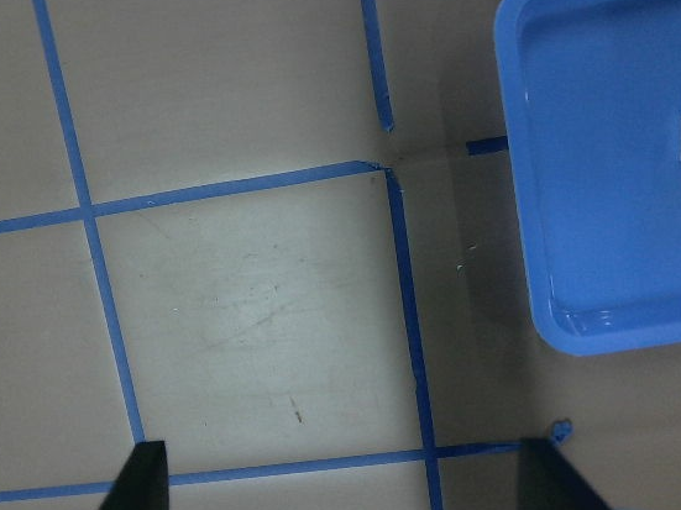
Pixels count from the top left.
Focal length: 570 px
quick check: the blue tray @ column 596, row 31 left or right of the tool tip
Right
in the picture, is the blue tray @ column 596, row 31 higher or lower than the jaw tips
Higher
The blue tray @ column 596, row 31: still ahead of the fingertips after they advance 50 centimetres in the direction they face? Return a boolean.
False
